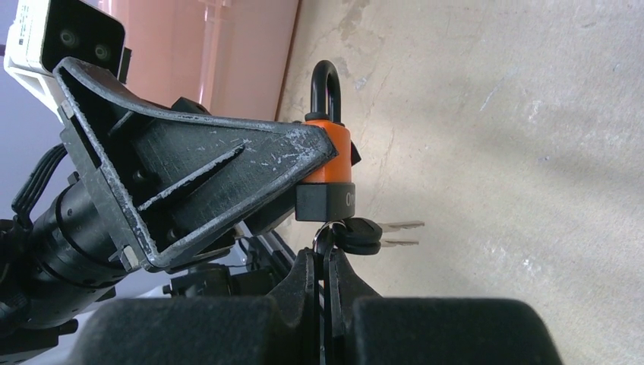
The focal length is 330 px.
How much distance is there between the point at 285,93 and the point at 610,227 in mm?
393

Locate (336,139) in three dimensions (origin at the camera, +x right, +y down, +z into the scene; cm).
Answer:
(0.4, -2.0, 13.7)

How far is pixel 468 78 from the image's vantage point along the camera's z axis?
0.802 ft

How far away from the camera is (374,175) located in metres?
0.330

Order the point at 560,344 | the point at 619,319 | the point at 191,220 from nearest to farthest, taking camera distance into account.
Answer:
1. the point at 191,220
2. the point at 619,319
3. the point at 560,344

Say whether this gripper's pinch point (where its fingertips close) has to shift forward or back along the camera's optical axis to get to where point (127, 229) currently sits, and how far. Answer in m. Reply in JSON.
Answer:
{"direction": "back", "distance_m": 0.019}

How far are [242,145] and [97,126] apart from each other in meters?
0.064

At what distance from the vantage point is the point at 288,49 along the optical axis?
446 millimetres

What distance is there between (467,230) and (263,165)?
182 millimetres

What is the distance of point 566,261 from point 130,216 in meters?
0.236

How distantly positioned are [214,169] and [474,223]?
194 mm

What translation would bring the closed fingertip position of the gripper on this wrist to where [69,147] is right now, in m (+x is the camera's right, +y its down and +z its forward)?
(-0.118, -0.044, 0.003)

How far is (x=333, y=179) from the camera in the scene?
0.445ft

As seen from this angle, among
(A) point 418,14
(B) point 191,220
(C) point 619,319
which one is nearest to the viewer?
(B) point 191,220

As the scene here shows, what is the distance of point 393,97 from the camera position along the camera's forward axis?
30.5cm

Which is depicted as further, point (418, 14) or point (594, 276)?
point (418, 14)

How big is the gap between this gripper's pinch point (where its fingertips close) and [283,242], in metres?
0.361

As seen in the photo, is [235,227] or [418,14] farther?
[418,14]

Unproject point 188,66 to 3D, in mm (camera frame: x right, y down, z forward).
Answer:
(-163, -140, 383)

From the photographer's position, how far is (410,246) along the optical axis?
29.7 cm

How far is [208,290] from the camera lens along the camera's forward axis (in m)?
0.418

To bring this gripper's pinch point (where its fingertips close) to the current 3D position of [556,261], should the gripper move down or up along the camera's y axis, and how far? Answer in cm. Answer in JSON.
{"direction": "down", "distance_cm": 2.0}

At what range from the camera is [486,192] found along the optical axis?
0.777ft

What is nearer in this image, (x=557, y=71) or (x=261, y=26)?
(x=557, y=71)

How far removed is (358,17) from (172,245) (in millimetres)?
305

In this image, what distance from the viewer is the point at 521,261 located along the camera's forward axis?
0.719 ft

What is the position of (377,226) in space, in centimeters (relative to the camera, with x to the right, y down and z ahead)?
(2.4, 2.0, 16.3)
